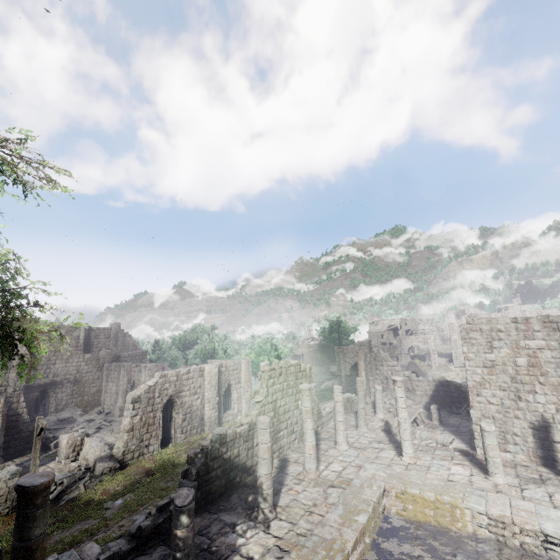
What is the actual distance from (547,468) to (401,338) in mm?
53101

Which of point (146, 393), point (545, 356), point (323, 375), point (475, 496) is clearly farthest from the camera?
point (323, 375)

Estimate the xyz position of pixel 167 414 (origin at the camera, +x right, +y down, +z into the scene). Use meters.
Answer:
(-9.64, 11.52, 24.02)

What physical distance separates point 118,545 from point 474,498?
12219 millimetres

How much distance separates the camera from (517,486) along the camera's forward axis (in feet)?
37.2

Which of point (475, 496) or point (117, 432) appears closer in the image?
point (475, 496)

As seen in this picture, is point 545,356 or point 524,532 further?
point 545,356

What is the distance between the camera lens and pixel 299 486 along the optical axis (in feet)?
40.0

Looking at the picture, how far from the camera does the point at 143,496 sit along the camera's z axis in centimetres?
1541

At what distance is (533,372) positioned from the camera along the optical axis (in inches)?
535

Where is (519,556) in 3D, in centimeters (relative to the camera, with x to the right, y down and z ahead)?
(706, 814, 826)

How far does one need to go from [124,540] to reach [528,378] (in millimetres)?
18141

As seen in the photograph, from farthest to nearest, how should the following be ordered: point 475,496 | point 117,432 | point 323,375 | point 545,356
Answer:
1. point 323,375
2. point 117,432
3. point 545,356
4. point 475,496

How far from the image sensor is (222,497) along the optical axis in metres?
11.6

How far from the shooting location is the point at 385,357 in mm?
26812

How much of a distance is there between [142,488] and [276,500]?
31.1ft

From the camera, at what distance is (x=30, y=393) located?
31031 mm

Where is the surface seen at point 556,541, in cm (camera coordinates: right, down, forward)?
(837, 789, 846)

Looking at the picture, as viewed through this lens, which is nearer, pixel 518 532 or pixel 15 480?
pixel 518 532

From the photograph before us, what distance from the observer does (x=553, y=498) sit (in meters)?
10.5

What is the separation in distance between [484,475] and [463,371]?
49930mm

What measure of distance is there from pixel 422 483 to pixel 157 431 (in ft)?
62.3

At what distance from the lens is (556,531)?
8.46 meters
